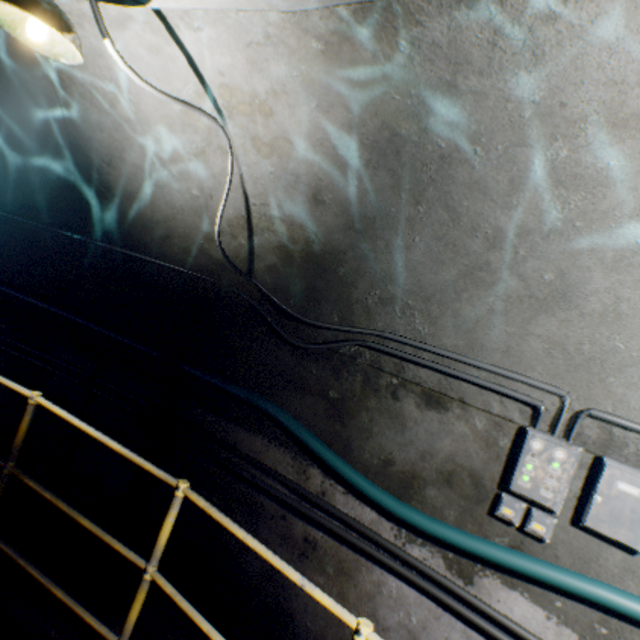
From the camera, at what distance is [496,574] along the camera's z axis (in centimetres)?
305

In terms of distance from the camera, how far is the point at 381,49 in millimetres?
2518

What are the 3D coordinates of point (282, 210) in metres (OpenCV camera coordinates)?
(-0.30, -0.84, 3.73)

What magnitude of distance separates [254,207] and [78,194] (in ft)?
6.55

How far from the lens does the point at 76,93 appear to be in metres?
3.94

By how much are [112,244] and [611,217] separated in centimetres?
406

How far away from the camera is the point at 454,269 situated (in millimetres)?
3155

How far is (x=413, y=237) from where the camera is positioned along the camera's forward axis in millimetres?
3243

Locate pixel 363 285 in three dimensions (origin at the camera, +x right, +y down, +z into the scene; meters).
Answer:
(0.31, -0.25, 3.64)

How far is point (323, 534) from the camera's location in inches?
146

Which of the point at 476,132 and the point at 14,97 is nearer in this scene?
the point at 476,132

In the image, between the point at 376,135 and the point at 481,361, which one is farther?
the point at 481,361

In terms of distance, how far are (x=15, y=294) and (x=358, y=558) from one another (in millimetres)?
4082

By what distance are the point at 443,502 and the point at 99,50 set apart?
13.3 ft

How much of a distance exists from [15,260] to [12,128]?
1.28 metres

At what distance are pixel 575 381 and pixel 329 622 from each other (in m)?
2.40

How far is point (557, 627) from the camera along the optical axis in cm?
282

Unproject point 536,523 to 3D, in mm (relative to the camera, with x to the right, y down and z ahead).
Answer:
(1236, 1181, 2884)

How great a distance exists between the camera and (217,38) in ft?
9.72

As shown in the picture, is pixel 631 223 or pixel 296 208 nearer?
pixel 631 223

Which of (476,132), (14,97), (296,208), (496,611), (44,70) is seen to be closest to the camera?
(476,132)

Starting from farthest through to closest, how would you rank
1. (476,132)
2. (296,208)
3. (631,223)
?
1. (296,208)
2. (476,132)
3. (631,223)

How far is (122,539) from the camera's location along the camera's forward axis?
4.19 meters
